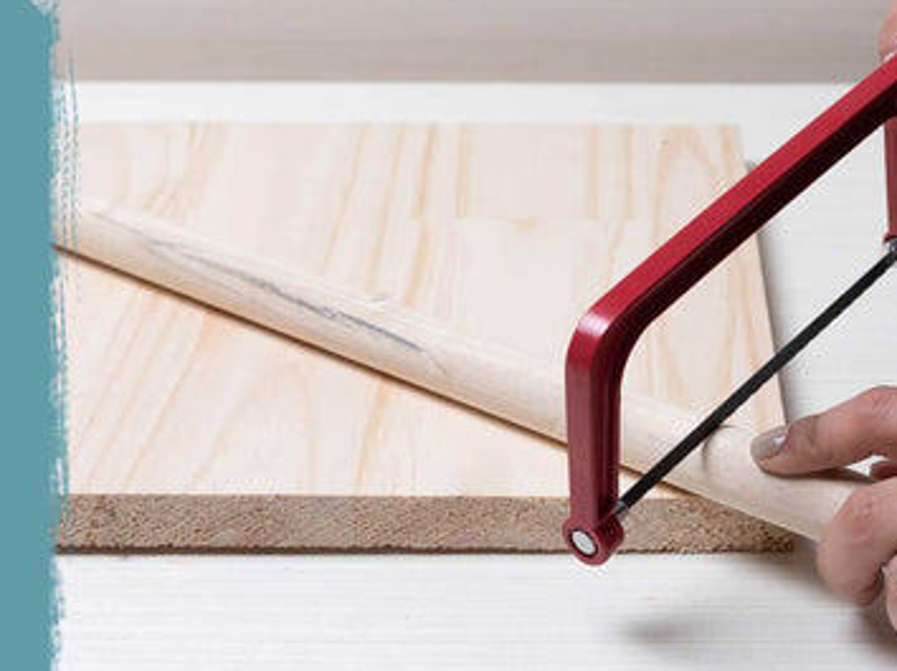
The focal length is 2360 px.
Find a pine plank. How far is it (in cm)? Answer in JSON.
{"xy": [426, 251], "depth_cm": 97.7}
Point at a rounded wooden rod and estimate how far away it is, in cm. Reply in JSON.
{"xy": [437, 358], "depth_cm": 86.3}
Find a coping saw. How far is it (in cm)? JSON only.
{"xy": [746, 219], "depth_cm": 73.7}
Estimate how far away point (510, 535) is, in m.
0.833
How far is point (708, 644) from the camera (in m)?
0.796
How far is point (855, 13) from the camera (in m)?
1.235
